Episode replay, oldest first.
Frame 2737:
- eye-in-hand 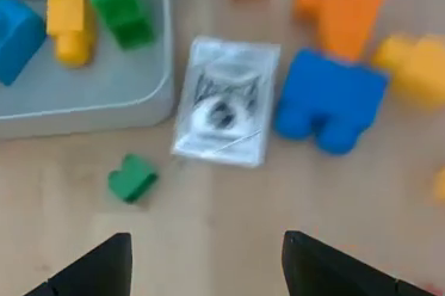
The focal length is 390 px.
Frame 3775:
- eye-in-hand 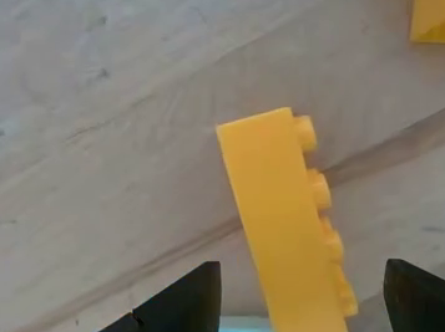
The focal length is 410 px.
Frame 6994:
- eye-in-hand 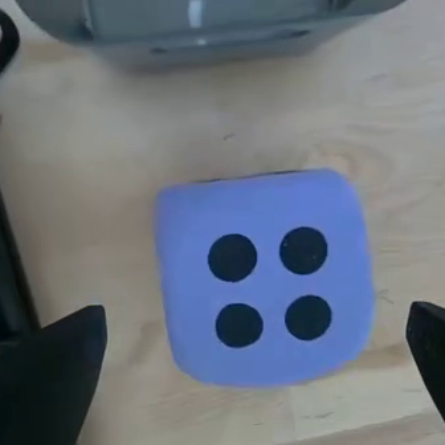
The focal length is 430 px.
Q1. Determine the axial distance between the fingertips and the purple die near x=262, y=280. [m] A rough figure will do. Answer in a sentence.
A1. Depth-wise, along the approach, the purple die near x=262, y=280 lies in front of the fingers by 0.04 m.

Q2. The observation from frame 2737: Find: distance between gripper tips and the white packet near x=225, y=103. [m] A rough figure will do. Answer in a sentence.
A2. Measured from the fingertips, the white packet near x=225, y=103 is 0.20 m away.

